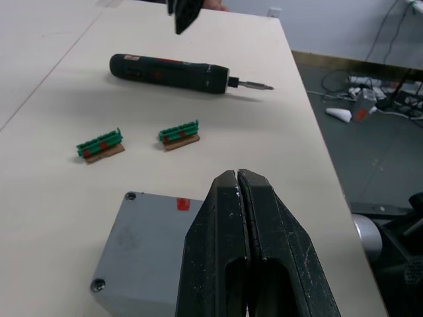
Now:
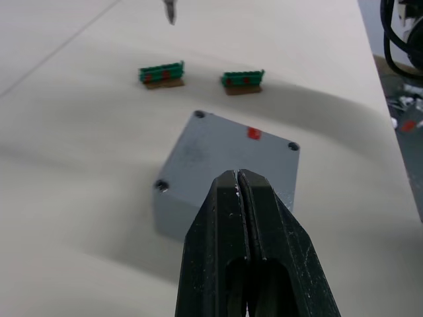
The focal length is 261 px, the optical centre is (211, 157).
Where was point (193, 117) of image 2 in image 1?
[124, 200]
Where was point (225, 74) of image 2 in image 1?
[161, 132]
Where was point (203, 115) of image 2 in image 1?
[134, 196]
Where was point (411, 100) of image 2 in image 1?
[359, 90]
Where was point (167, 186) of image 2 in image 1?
[104, 283]
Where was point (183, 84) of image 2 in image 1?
[123, 149]
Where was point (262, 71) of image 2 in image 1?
[197, 121]
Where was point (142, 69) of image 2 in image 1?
[79, 146]
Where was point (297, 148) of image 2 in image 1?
hidden
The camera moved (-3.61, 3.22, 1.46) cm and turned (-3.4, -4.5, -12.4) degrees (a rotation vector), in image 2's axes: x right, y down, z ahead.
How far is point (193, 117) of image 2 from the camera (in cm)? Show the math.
Same point in image 1: (124, 200)
Lens distortion: small
Corrected for the turn = (124, 200) rotated by (3.4, 4.5, 12.4) degrees = (141, 167)
Parallax in x = 141 − 193 = -52 px
Pixels from centre = 141 − 211 = -70 px
Depth = (focal length × move right − pixels from centre × move ahead) / parallax = (261 × (-3.61) − (-70) × 1.46) / (-52) = (-942.21 − (-102.2)) / (-52) = -840.01 / (-52) = 16.2 cm
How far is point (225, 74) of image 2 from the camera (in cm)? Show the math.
Same point in image 1: (161, 132)
Lens distortion: small
Corrected for the turn = (161, 132) rotated by (3.4, 4.5, 12.4) degrees = (190, 109)
Parallax in x = 190 − 225 = -35 px
Pixels from centre = 190 − 211 = -21 px
Depth = (focal length × move right − pixels from centre × move ahead) / parallax = (261 × (-3.61) − (-21) × 1.46) / (-35) = (-942.21 − (-30.66)) / (-35) = -911.55 / (-35) = 26.0 cm
